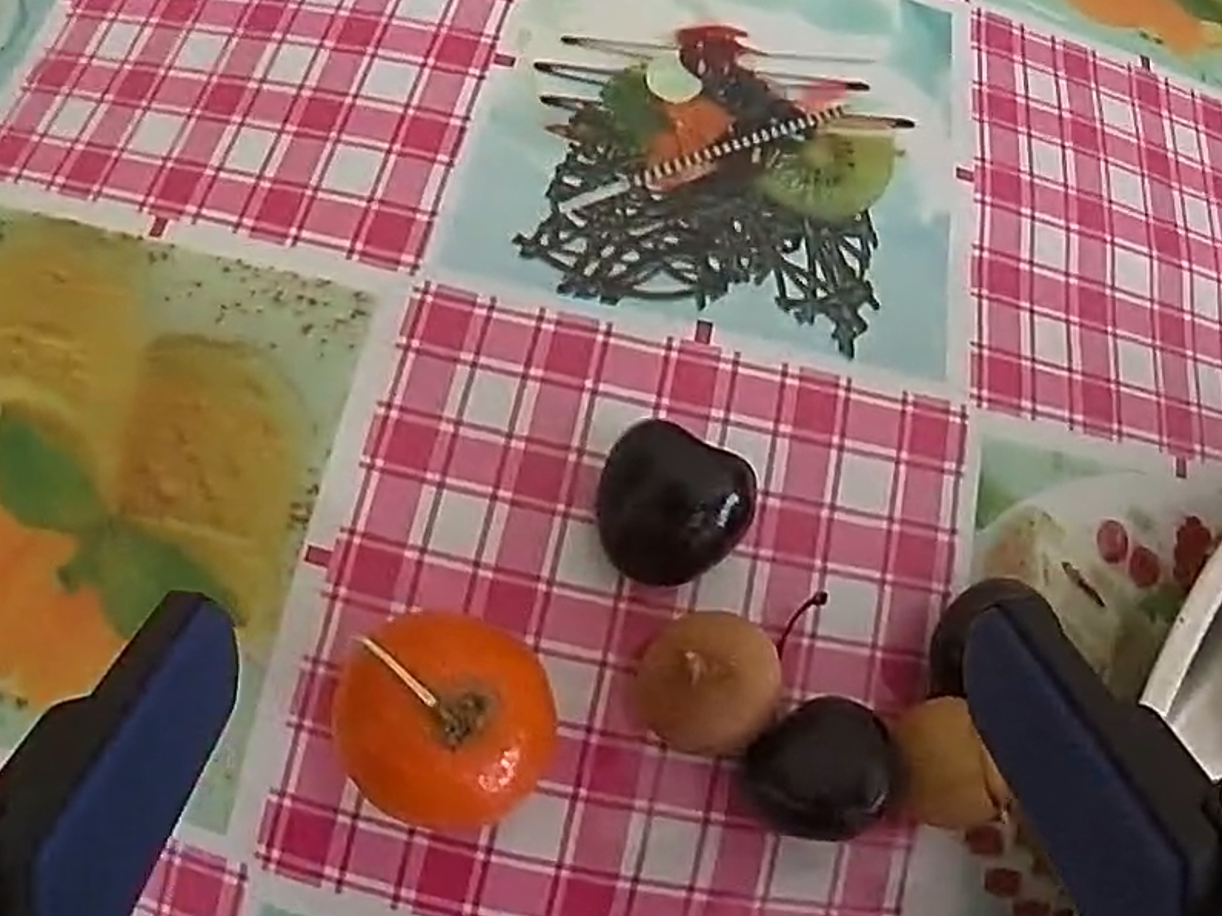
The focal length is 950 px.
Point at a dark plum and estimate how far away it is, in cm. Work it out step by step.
Position in the image: (674, 503)
Edges: (633, 580), (704, 442)
Apparent size = √((704 − 633)² + (580 − 442)²) = 155 px
Actual size ≈ 2.8 cm
Depth = focal length × actual size ÷ apparent size = 950 × 2.8 ÷ 155 = 17.2 cm
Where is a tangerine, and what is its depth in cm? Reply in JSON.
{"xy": [448, 721], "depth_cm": 13.4}
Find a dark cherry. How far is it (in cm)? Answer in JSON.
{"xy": [820, 767], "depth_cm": 14.6}
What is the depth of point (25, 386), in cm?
18.0
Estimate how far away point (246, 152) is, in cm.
20.8
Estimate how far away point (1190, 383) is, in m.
0.208
